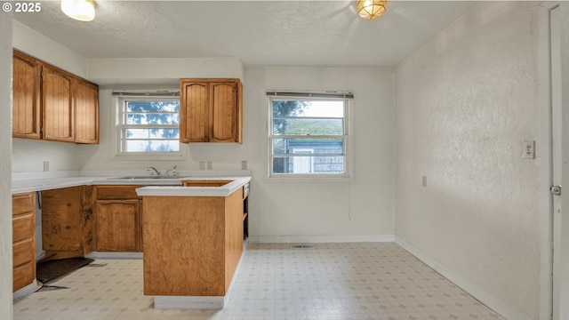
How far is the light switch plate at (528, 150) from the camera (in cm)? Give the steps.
Edge pixels: (528, 140), (528, 159)
Actual span: about 12.7 cm
Span in pixels = 159 - 140 = 19 px
Focal length: about 260 px
Distance from the camera = focal length * actual span / span in pixels = 260 * 12.7 / 19 = 173.8 cm
